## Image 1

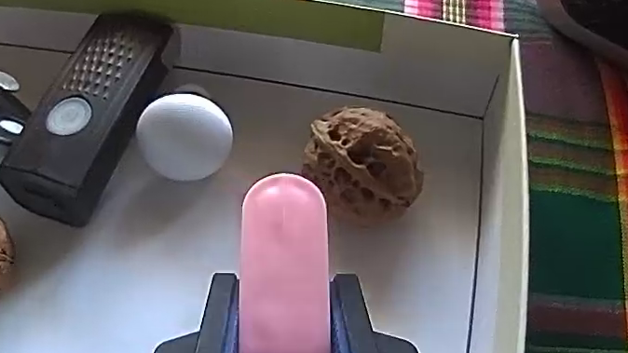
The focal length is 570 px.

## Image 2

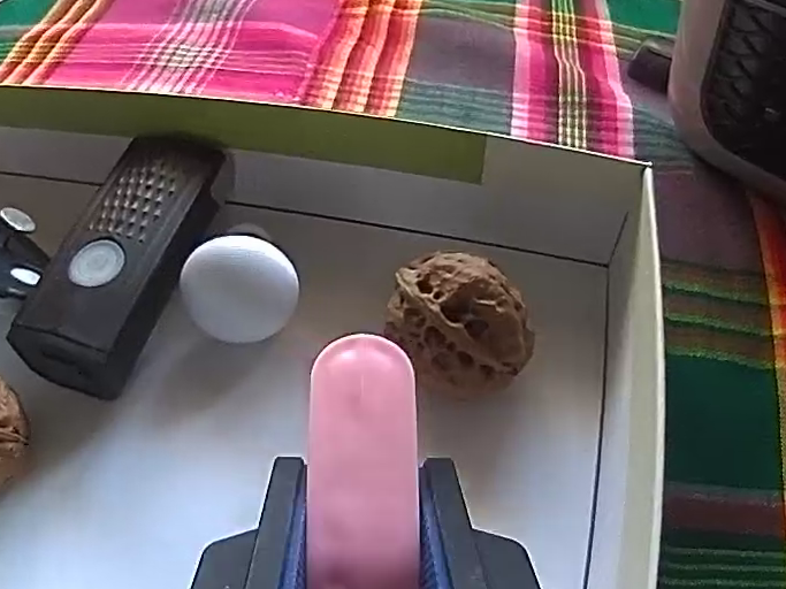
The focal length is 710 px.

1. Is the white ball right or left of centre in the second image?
Left
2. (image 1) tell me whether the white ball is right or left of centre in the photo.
Left
